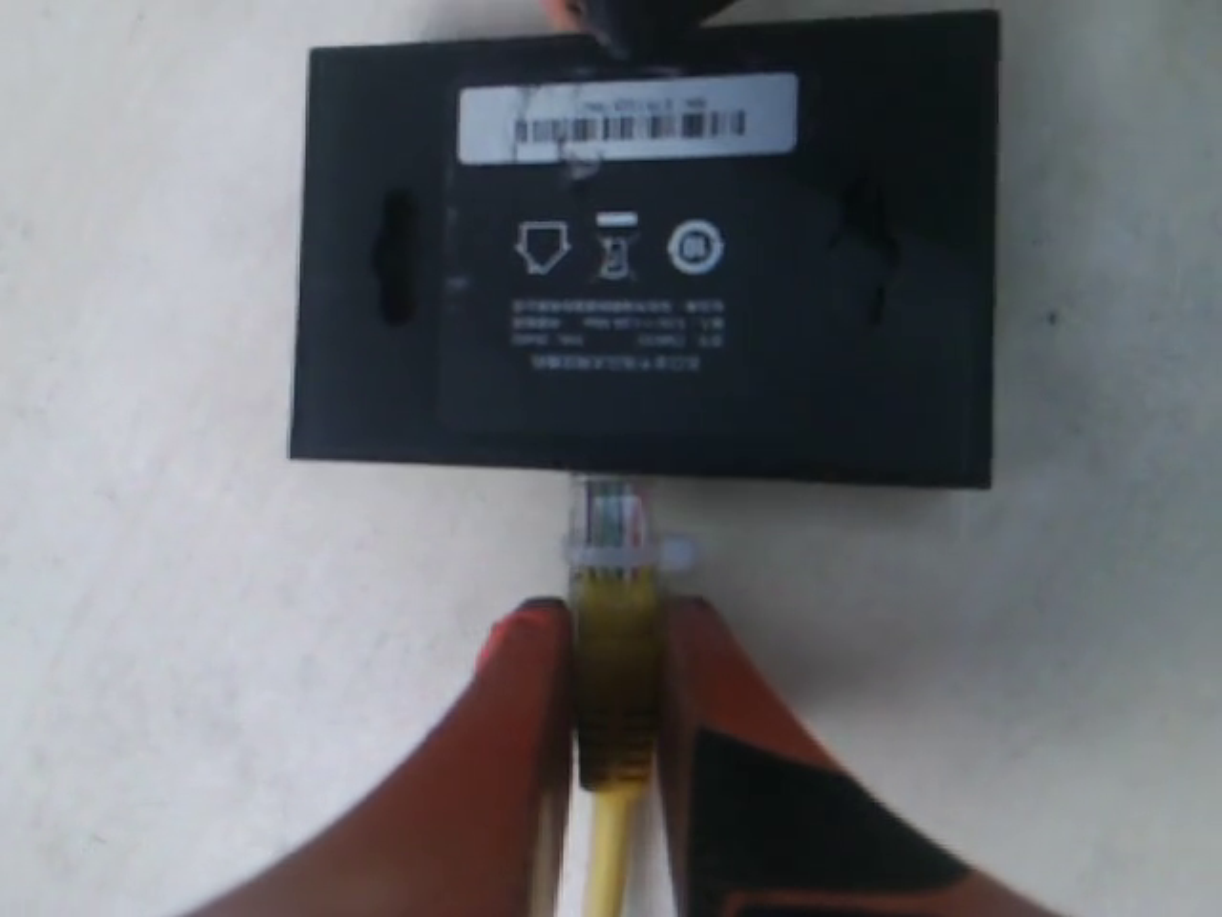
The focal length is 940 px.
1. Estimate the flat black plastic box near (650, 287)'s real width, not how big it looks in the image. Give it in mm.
around 47 millimeters
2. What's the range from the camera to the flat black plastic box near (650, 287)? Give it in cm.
around 10.7 centimeters
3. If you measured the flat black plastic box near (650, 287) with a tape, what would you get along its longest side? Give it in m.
around 0.080 meters
